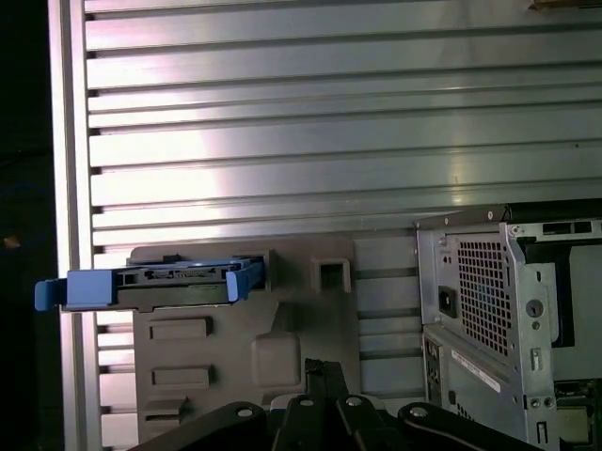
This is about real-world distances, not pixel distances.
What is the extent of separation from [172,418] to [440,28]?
458 mm

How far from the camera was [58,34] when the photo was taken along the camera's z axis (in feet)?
1.229

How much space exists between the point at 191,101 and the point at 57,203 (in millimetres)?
169

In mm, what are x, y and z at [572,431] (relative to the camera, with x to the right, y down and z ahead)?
(249, 185, 338)

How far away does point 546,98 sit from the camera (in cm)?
37.4

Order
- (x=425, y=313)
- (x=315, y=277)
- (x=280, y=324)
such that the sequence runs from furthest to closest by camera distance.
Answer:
(x=425, y=313), (x=315, y=277), (x=280, y=324)

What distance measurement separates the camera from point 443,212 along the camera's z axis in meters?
0.370

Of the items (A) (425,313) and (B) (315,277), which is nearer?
(B) (315,277)

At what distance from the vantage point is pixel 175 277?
21.4 centimetres

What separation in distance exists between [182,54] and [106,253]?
215 mm

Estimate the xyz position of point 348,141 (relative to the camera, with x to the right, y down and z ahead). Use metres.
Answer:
(0.047, -0.089, 0.372)

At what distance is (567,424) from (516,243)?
254mm

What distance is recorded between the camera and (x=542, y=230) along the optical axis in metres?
0.201

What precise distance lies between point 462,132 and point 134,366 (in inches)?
15.82

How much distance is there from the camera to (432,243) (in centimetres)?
35.6

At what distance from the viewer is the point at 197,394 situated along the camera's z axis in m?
0.356

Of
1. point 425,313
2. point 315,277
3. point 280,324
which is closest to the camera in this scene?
point 280,324

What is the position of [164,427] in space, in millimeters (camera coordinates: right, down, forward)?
(-133, 190, 356)

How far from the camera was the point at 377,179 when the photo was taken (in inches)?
14.61

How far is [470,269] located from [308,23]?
0.285 m

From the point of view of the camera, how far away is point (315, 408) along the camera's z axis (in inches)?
4.25

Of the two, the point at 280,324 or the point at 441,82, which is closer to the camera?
the point at 280,324
